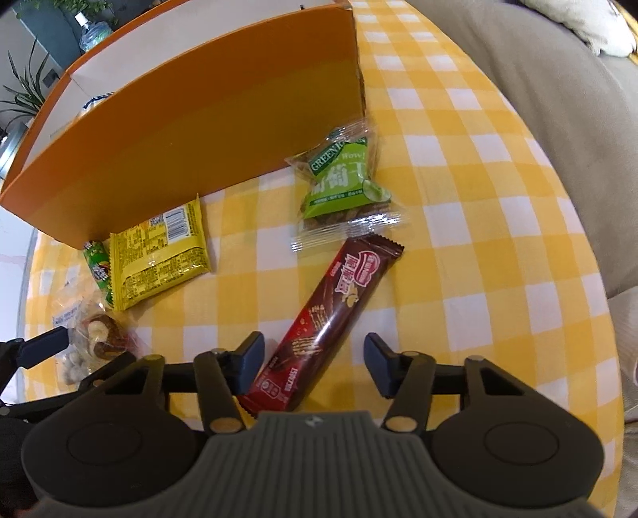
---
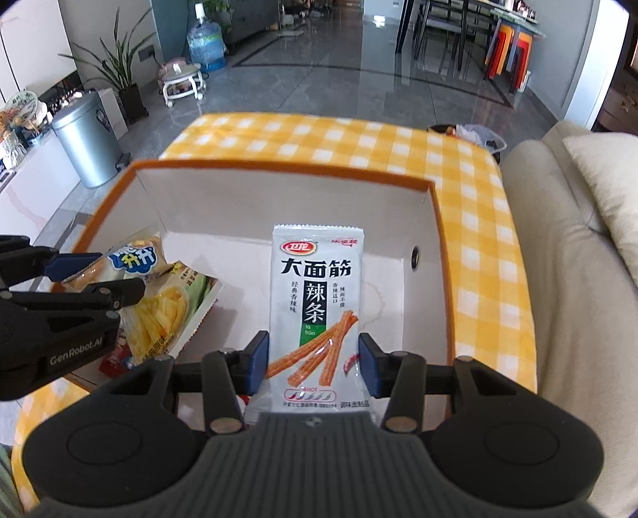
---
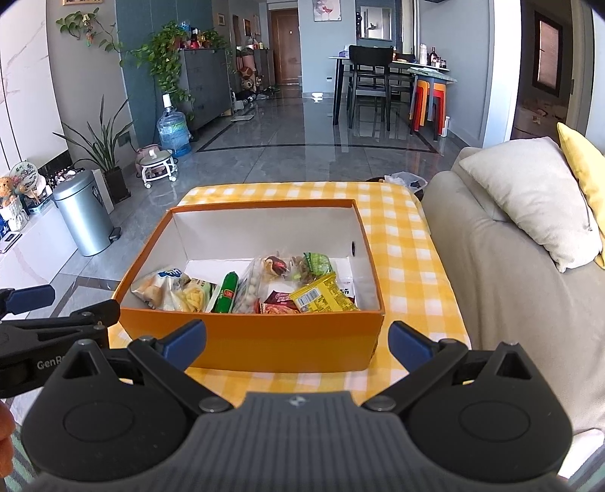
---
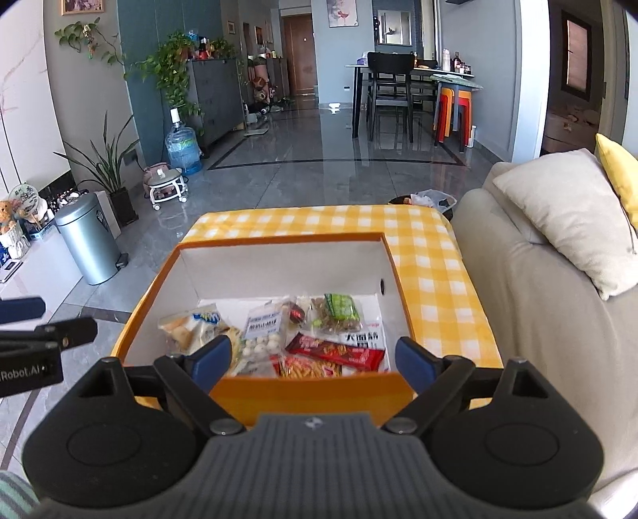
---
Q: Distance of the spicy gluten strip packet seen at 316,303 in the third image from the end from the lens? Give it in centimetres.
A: 14.2 cm
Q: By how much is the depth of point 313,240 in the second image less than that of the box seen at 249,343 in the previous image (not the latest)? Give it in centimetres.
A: 13.0 cm
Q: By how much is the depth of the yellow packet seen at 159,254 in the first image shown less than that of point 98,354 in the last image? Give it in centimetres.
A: 66.8 cm
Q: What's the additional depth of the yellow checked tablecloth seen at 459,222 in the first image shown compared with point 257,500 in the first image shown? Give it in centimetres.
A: 13.6 cm
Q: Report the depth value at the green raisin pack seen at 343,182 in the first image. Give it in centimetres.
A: 16.1 cm
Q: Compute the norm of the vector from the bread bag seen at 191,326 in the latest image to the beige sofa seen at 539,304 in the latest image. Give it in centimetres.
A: 57.7 cm
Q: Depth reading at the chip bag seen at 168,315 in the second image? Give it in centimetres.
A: 20.2 cm
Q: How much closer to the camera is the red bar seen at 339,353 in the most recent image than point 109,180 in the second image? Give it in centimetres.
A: 73.7 cm
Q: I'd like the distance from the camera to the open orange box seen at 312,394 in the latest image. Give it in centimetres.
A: 23.7 cm
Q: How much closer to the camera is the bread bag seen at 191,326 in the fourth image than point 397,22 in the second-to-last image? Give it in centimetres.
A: 305.8 cm
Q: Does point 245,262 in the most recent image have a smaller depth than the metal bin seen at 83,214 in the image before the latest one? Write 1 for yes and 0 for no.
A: 1
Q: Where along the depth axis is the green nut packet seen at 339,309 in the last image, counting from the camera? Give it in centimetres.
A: 39.1 cm
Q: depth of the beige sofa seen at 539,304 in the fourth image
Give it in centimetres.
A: 44.6 cm
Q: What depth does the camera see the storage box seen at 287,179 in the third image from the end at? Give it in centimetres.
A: 24.9 cm
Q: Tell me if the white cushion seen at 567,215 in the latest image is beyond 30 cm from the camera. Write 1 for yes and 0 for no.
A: 1
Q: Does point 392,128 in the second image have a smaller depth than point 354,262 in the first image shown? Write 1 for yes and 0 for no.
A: 0
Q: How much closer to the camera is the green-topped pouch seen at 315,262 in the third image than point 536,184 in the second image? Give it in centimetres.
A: 6.6 cm
